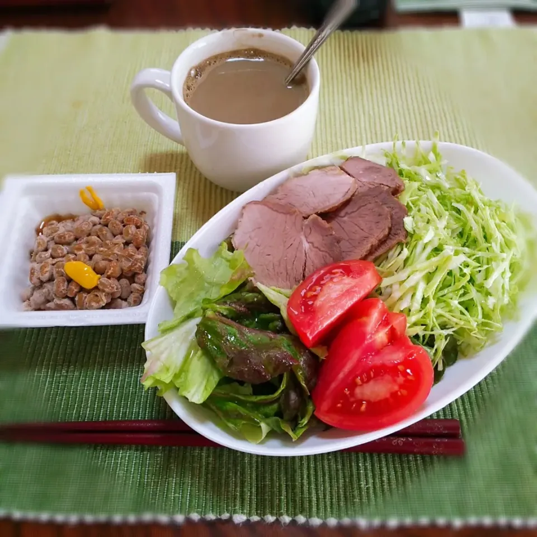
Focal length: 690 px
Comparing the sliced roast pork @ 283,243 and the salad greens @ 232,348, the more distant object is the sliced roast pork.
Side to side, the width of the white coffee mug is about 10 cm.
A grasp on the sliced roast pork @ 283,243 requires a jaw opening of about 6 cm.
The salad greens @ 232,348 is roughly 9 cm across.
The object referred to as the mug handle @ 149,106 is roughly 6 cm long.
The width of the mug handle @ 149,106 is 3 cm.
